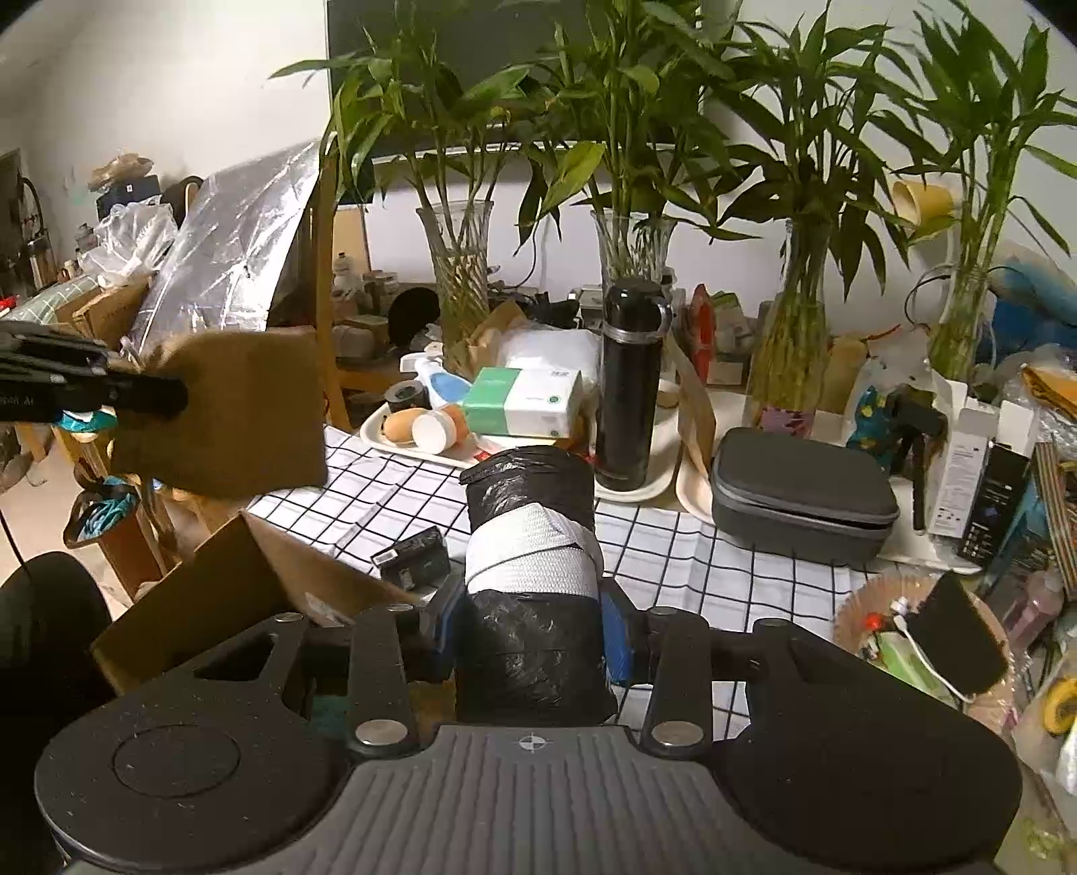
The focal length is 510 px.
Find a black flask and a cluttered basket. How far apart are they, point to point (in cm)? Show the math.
Black flask: pixel (630, 384), depth ≈ 51.1 cm
Cluttered basket: pixel (923, 633), depth ≈ 35.1 cm
Gap across the image ≈ 36.0 cm
Depth gap = 51.1 - 35.1 = 16.0 cm
Total distance = sqrt(gap across the image^2 + depth gap^2) = sqrt(36.0^2 + 16.0^2) = 39.4 cm
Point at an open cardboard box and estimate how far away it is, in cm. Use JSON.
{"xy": [229, 593], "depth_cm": 32.2}
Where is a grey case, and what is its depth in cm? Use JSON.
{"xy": [802, 499], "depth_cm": 44.2}
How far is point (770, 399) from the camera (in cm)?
60.7
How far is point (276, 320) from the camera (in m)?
0.753
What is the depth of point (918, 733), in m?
0.045
